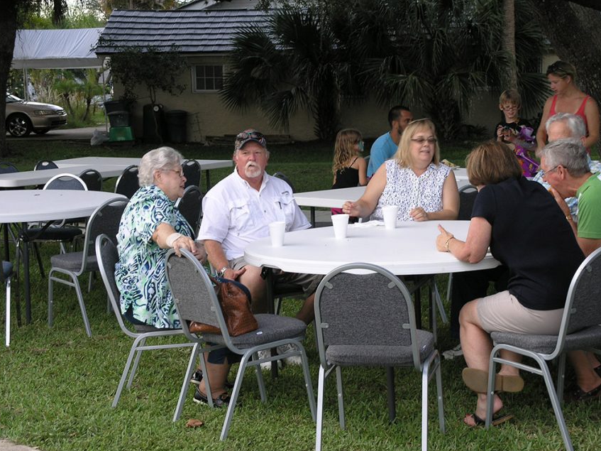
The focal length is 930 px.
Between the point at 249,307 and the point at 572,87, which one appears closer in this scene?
the point at 249,307

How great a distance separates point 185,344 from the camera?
4.76 meters

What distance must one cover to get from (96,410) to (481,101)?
1829 centimetres

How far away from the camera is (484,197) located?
160 inches

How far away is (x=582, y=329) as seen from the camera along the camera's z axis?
4004 millimetres

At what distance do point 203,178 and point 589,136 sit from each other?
975cm

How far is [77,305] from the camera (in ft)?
22.9

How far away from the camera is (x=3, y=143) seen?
63.2 feet

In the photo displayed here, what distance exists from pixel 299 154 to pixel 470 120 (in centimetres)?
459

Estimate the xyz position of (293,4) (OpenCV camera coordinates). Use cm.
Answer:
(-17, -520, 2190)

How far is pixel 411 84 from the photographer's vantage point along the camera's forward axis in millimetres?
18742

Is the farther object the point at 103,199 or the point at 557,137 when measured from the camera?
the point at 103,199

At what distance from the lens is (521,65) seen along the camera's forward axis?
19383 millimetres

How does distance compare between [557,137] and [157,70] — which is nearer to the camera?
[557,137]

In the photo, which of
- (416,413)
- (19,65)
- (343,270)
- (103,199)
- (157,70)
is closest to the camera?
(343,270)

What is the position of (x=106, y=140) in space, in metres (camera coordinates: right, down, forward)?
(-4.76, -2.08, 22.94)

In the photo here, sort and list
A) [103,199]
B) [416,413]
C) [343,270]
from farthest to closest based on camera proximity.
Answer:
[103,199]
[416,413]
[343,270]

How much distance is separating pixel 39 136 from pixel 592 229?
2419 cm

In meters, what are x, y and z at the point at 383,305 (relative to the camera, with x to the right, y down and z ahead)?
(0.33, 0.32, 3.70)

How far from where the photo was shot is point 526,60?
19.5m

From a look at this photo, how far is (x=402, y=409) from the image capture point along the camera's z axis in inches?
177

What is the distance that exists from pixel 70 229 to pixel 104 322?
1230mm

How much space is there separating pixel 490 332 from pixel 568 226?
580mm
